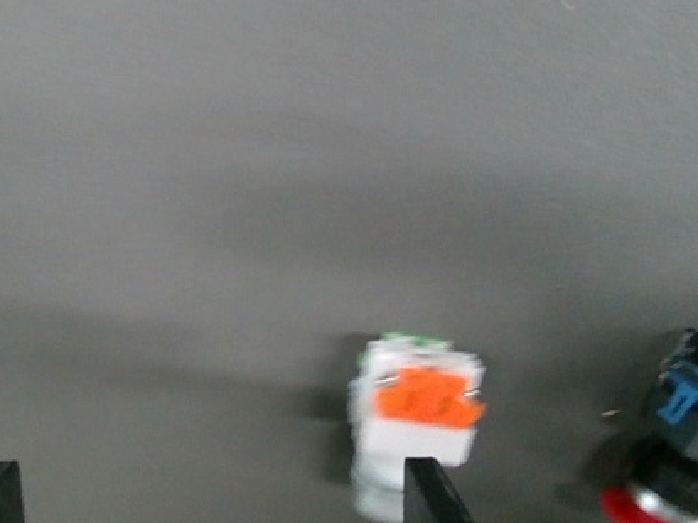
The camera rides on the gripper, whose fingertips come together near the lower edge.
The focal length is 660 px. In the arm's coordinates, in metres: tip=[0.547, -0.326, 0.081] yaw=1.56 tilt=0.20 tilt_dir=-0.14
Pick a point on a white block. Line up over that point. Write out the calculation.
White block: pixel (415, 417)
Spot straight below the gripper: (234, 354)
Gap right in the image ≈ 0.062 m
Gap up in the image ≈ -0.010 m
Image right, in the arm's axes = (cos(yaw), sin(yaw)) = (cos(1.56), sin(1.56)) = (0.011, 1.000)
Image up, in the arm's axes = (-sin(yaw), cos(yaw)) = (-1.000, 0.011)
Move = gap right × image right + gap up × image up = 0.062 × (0.011, 1.000) + (-0.010) × (-1.000, 0.011) = (0.011, 0.062) m
Goal = tip + move = (0.547, -0.326) + (0.011, 0.062) = (0.558, -0.264) m
Distance to move = √(0.011² + 0.062²) = 0.063 m
Lined up before the move (within 0.02 m)? 0.063 ≥ 0.02, so no
